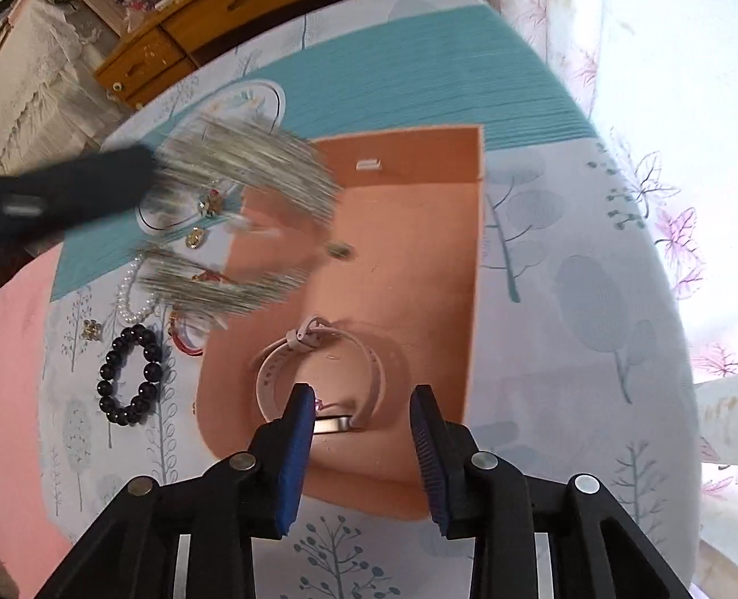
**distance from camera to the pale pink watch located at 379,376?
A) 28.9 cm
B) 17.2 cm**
B

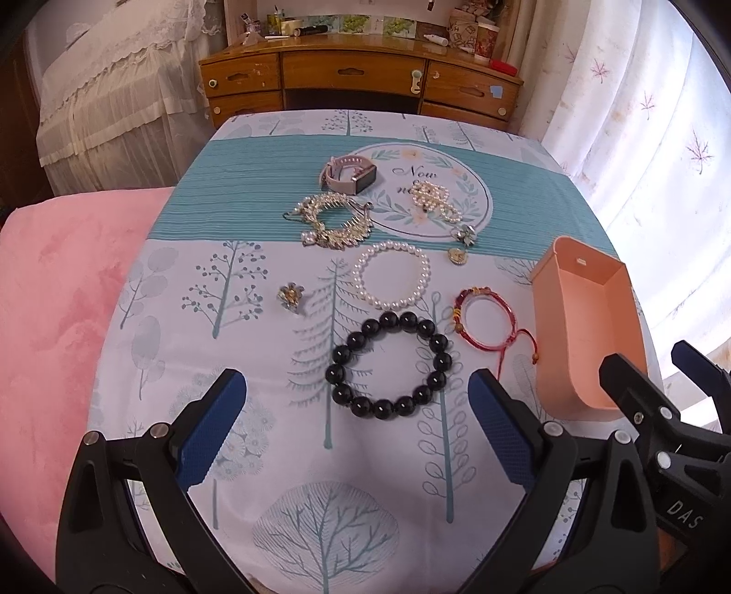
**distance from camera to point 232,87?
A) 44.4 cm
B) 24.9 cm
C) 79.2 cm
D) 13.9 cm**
C

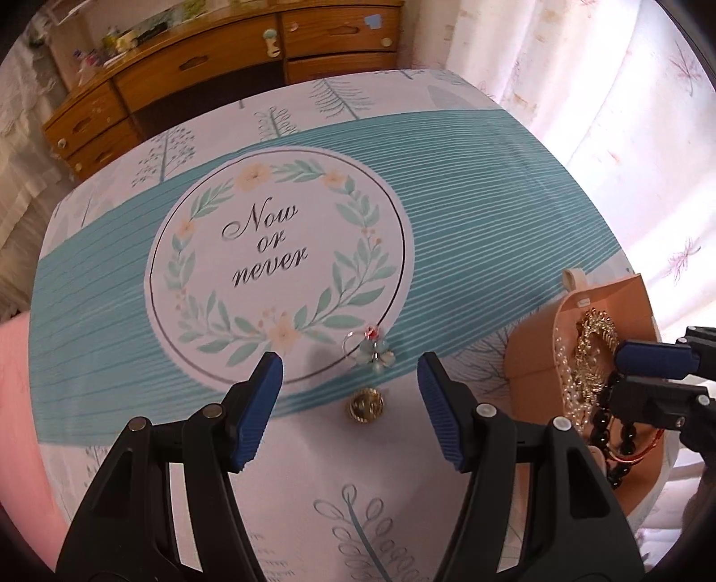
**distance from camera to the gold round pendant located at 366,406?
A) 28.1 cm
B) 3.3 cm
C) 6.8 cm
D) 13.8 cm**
D

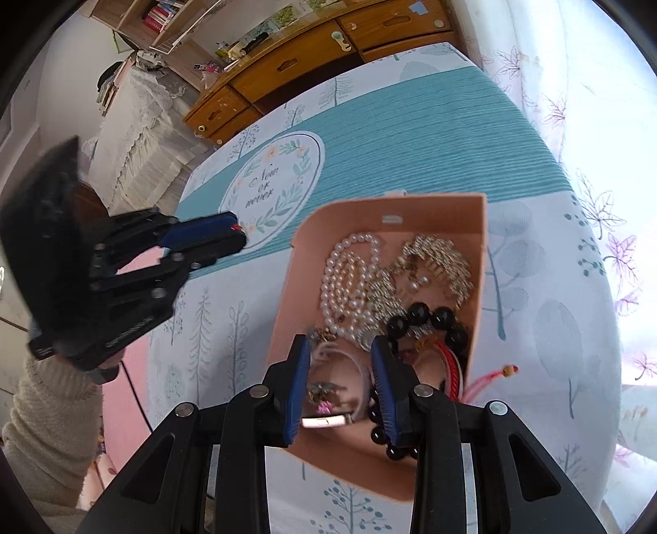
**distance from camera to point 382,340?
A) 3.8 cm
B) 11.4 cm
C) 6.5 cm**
B

